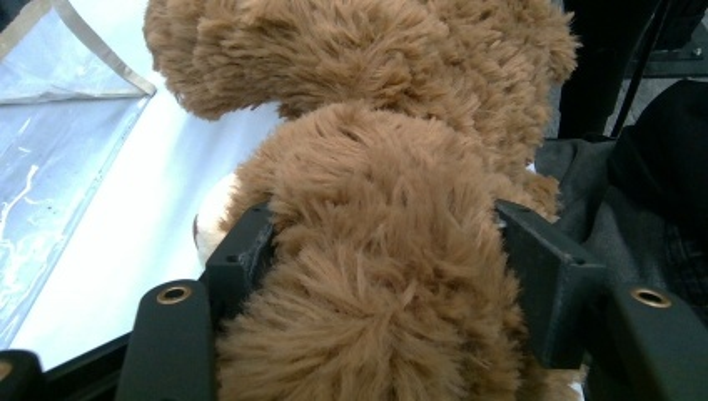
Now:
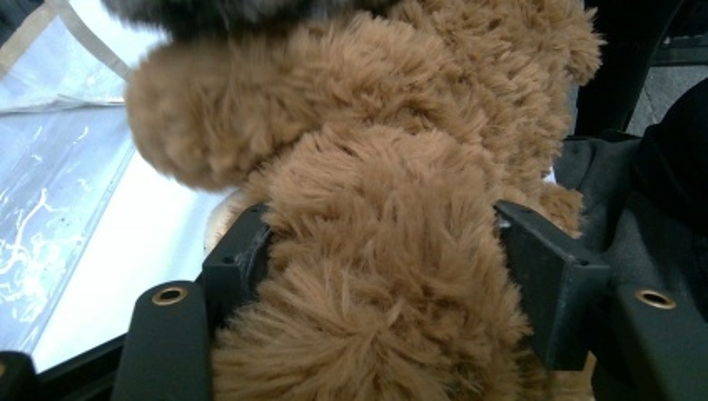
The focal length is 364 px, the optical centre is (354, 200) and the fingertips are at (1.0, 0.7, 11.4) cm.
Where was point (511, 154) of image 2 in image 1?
[500, 137]
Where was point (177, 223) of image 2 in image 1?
[166, 212]
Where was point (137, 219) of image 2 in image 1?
[125, 209]
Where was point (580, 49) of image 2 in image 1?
[558, 49]
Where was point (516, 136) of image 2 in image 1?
[505, 120]
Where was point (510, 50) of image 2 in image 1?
[500, 40]
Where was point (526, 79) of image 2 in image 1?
[515, 68]
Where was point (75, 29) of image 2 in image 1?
[68, 17]
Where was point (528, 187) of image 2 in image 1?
[514, 172]
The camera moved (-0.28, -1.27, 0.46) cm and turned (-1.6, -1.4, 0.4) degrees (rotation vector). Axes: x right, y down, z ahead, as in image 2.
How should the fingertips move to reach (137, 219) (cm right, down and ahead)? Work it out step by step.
Same point in image 1: (125, 209)
Lens distortion: small
Without the rotation = (125, 209) rotated by (1.6, 1.4, -0.4) degrees = (137, 200)
Disparity in y = 200 − 219 = -19 px
Pixels from centre = 200 − 200 = 0 px
Depth = (focal length × move down − pixels from centre × move ahead) / disparity = (364 × (-1.27) − 0 × 0.46) / (-19) = (-462.28 − 0) / (-19) = -462.28 / (-19) = 24.3 cm
Right of the camera = (x − centre x) × depth / focal length = (137 − 354) × 24.3 / 364 = -14.5 cm
Down from the camera = (y − centre y) × depth / focal length = (219 − 200) × 24.3 / 364 = 1.3 cm
From the fingertips = (right, down, depth) − fingertips = (-14.5, 1.3, 24.3) − (1.0, 0.7, 11.4) = (-15.5, 0.6, 12.9) cm
Between the fingers? no
